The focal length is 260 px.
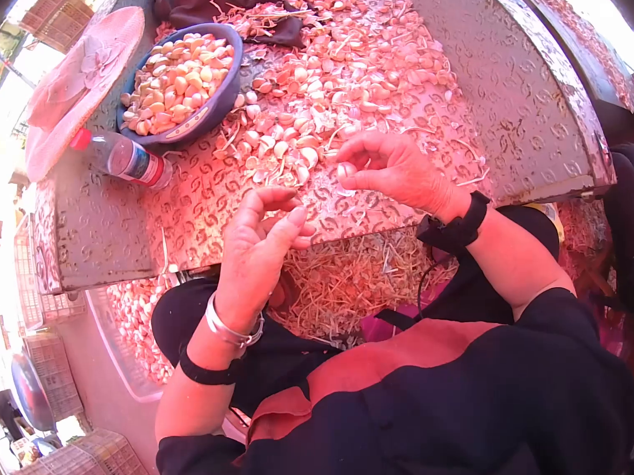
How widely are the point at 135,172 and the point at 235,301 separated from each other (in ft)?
1.01

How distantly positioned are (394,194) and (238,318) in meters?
0.19

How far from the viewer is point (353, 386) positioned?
26.3 cm

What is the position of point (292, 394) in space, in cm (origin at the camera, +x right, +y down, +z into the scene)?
(-3.2, 20.8, 29.4)

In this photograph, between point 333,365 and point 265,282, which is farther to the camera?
point 333,365

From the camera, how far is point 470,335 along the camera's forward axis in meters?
0.22

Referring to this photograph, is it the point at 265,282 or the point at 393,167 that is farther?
the point at 393,167

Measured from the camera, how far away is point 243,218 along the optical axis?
0.22 m

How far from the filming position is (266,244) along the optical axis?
0.21 meters

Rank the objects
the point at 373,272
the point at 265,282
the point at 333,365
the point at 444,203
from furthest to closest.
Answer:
the point at 373,272 > the point at 333,365 > the point at 444,203 > the point at 265,282

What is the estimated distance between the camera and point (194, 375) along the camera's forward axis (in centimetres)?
20.0

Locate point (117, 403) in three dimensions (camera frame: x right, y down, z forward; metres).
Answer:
(-1.223, 1.002, 0.952)

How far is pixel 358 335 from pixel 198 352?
58.8 cm

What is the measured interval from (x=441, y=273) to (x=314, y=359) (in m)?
0.48

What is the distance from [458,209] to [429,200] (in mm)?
35

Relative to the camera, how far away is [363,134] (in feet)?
0.82

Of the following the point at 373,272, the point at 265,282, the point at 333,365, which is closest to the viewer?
the point at 265,282

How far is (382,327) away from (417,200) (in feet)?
1.48

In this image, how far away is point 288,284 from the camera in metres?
0.74

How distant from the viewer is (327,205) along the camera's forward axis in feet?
1.29

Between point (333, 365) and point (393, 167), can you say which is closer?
point (393, 167)

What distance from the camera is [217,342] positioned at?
0.20 metres

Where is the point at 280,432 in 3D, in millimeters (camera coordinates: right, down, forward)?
(-41, 223, 229)
